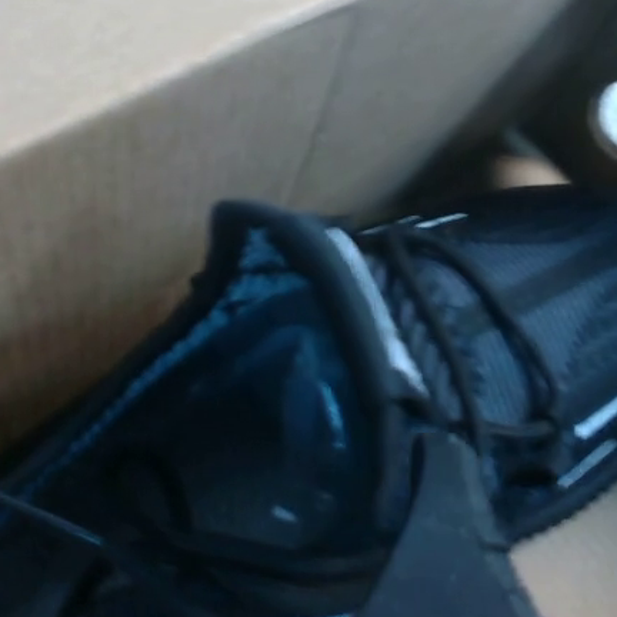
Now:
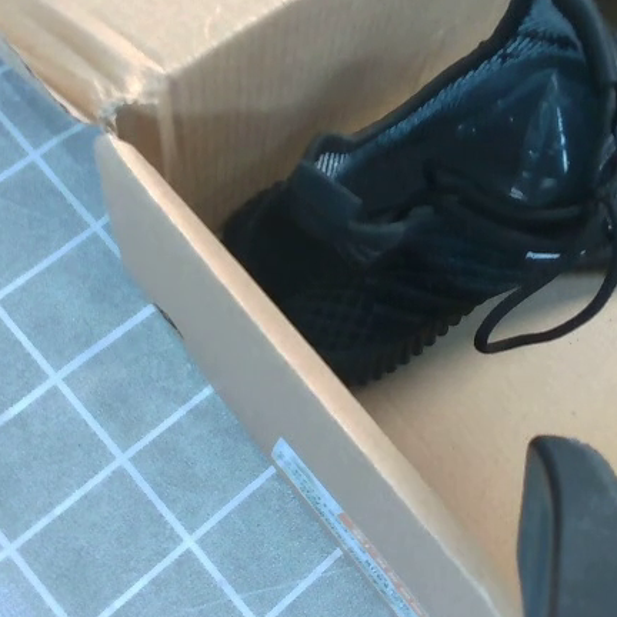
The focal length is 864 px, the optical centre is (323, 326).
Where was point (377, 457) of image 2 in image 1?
out of view
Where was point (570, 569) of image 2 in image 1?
on the gripper
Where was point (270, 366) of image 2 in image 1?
out of view
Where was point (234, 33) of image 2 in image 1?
out of view
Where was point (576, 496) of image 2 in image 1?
on the gripper
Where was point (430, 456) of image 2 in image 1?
out of view
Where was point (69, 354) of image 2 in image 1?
out of view
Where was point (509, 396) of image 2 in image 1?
out of view
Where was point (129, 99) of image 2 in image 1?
out of view
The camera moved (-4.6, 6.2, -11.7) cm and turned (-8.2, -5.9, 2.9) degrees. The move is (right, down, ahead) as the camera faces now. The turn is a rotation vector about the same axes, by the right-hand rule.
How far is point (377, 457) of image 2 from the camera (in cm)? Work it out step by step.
In image 1: out of view, so can't triangulate
Estimated depth ≈ 20.9 cm
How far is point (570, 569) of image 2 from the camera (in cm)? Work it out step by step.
In image 1: it moves with the camera, so can't triangulate
Estimated depth ≈ 7.5 cm
